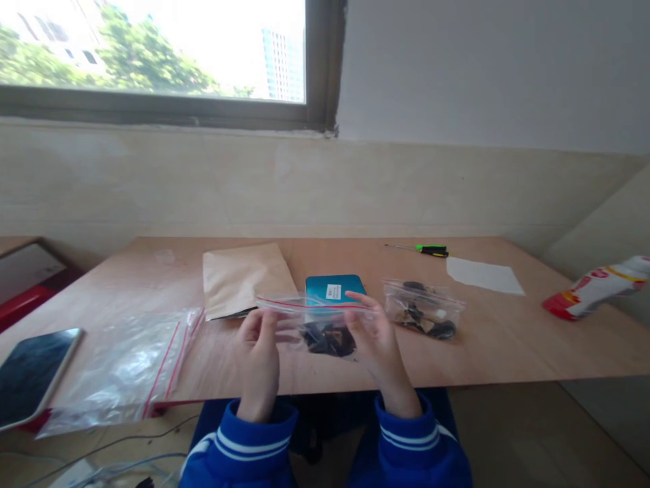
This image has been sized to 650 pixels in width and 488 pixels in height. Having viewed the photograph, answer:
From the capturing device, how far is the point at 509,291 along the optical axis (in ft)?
1.698

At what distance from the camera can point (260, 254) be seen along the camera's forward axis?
21.21 inches

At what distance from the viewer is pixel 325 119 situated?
493 mm

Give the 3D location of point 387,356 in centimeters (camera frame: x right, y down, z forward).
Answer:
(6.8, 16.4, 23.2)

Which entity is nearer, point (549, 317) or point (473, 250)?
point (549, 317)

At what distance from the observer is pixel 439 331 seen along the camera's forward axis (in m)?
0.391

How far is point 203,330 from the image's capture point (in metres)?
0.406

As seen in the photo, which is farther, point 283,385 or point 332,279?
point 332,279

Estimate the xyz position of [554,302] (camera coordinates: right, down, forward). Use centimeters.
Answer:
(49.3, 16.9, 45.0)

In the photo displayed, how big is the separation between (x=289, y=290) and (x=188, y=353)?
0.211m

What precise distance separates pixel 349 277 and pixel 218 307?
0.284 m

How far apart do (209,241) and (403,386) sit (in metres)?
0.657

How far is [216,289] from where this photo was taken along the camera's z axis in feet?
1.469

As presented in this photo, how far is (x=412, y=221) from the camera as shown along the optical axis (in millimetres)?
685

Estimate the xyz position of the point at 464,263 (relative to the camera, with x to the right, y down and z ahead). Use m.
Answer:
(0.404, 0.075, 0.615)

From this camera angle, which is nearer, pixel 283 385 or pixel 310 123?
pixel 283 385

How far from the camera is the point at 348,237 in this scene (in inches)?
28.15

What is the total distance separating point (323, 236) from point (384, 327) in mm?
484

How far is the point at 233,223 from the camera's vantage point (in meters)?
0.665

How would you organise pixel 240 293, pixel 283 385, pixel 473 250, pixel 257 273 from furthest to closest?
pixel 473 250, pixel 257 273, pixel 240 293, pixel 283 385

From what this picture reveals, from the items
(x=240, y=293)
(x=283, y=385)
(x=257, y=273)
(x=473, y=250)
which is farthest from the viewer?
(x=473, y=250)

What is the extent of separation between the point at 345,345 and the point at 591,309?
0.500m

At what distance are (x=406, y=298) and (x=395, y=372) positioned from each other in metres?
0.230
